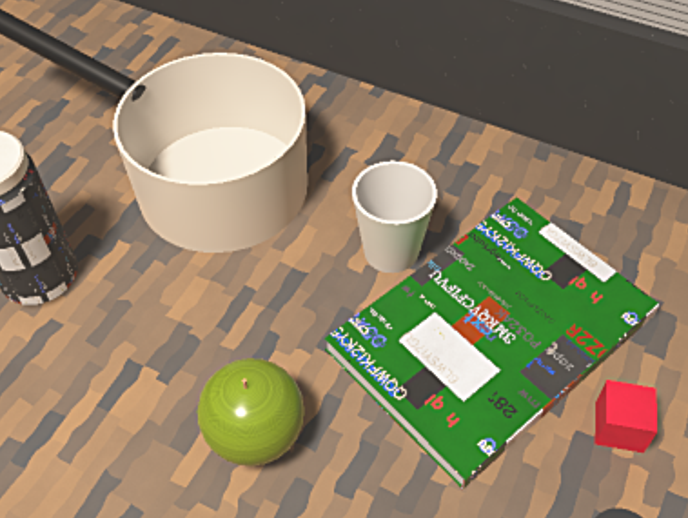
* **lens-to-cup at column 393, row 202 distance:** 29 inches
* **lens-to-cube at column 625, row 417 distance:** 24 inches
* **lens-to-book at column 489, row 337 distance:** 27 inches
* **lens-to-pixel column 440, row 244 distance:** 30 inches
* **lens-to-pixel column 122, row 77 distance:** 30 inches
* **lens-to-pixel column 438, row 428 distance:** 25 inches
